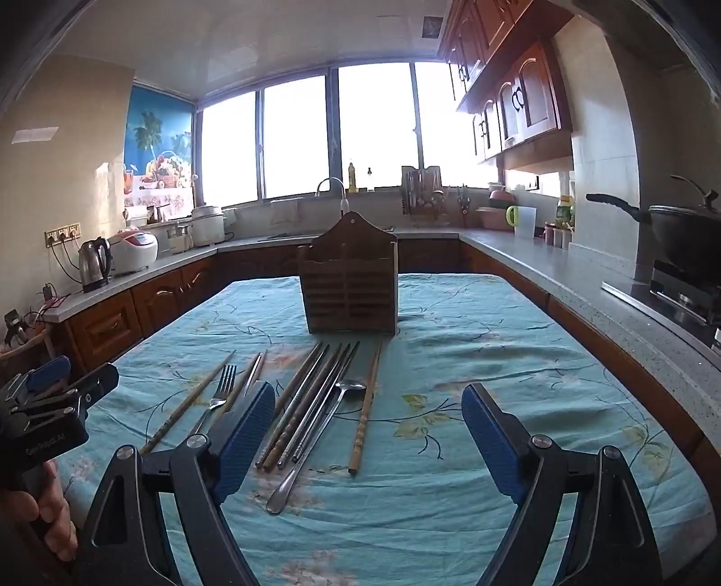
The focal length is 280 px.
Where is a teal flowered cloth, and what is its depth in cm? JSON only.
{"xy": [422, 515], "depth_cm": 14.7}
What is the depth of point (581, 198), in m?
0.67
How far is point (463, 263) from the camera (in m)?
1.29
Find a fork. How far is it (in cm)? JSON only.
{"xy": [226, 381], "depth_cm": 31.0}
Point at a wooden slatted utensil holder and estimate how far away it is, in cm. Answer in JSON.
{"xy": [349, 267], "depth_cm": 39.4}
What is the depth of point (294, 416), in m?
0.25
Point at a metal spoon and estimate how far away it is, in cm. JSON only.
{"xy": [276, 503], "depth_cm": 15.8}
